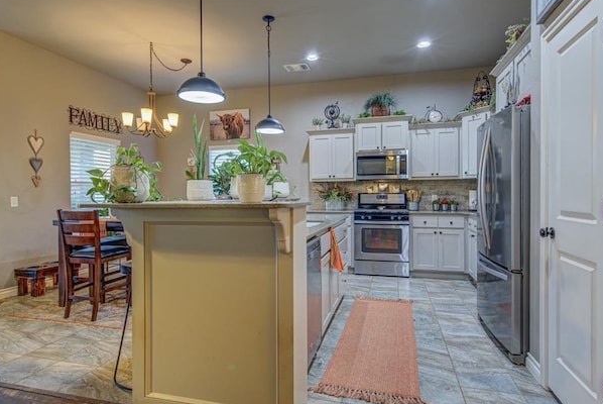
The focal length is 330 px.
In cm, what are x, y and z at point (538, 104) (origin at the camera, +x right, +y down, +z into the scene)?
(153, -63, 215)

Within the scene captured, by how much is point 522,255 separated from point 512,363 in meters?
0.77

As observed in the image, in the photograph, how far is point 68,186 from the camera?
187 inches

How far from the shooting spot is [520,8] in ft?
11.3

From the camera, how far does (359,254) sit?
5.05m

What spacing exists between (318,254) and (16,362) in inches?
90.8

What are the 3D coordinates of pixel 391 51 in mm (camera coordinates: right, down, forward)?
(1224, -2044, 4526)

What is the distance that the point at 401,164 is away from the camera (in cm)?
507

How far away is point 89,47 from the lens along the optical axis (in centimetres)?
435

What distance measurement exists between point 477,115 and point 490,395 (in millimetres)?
3709

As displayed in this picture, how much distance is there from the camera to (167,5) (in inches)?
132

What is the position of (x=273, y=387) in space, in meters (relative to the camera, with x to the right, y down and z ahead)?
(-0.13, 0.89, 1.60)

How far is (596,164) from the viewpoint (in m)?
1.58

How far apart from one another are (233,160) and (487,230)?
2.17 m

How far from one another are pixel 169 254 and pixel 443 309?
2919mm

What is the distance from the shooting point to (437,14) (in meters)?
3.59

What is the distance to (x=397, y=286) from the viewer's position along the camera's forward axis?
442cm

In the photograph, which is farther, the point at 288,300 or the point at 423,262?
the point at 423,262

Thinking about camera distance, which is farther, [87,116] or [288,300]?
[87,116]

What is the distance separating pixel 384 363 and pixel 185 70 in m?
4.87

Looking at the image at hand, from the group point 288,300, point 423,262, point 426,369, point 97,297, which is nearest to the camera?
point 288,300

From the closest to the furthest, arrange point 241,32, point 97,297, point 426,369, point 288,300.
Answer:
1. point 288,300
2. point 426,369
3. point 97,297
4. point 241,32
